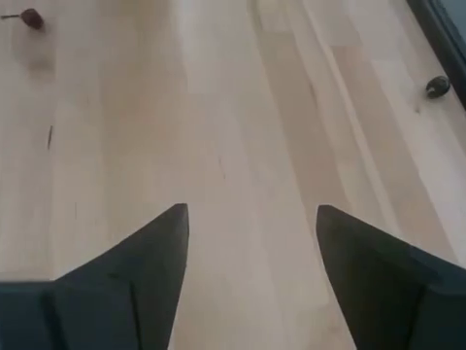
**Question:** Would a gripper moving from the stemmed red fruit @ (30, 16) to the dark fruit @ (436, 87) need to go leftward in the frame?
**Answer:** no

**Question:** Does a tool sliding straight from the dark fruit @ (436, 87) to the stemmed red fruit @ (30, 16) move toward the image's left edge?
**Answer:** yes

